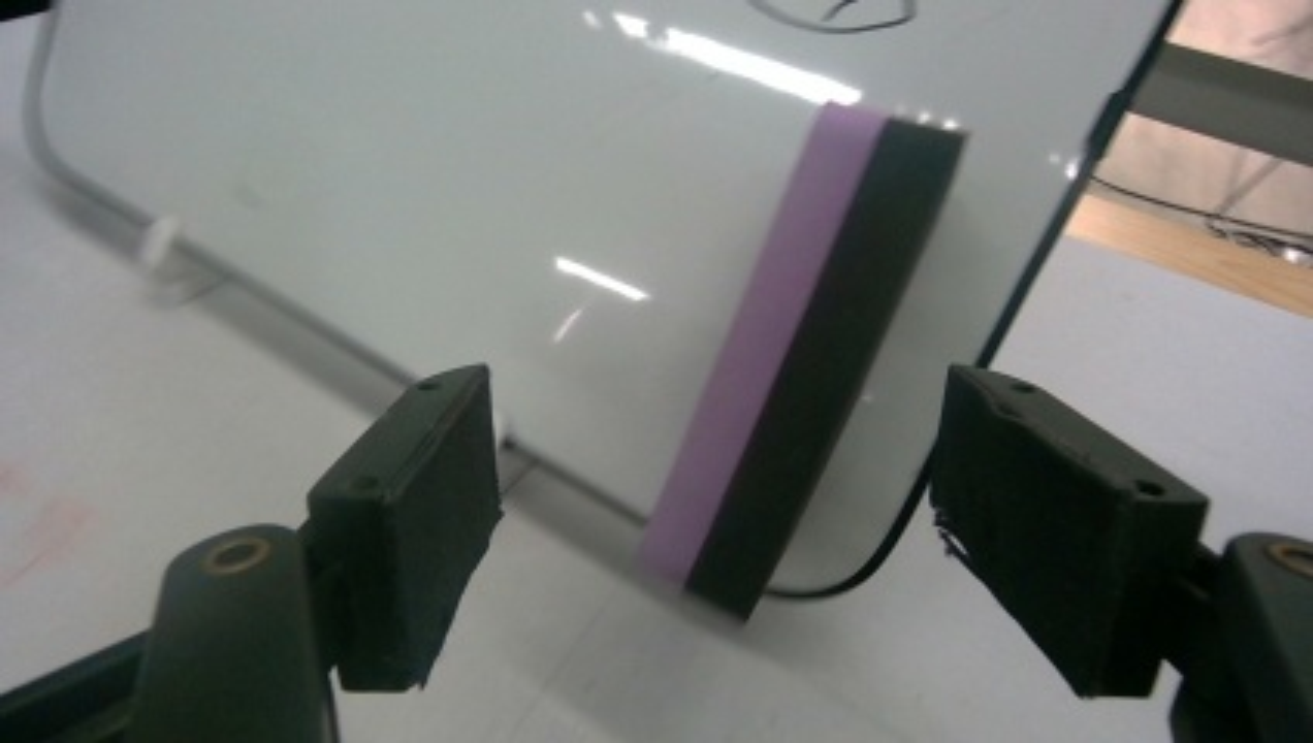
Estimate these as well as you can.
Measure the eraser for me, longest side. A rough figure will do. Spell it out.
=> One hundred seven millimetres.
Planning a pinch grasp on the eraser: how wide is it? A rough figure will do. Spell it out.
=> Twenty-nine millimetres.
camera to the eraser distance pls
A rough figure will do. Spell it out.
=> One hundred thirty-seven millimetres.
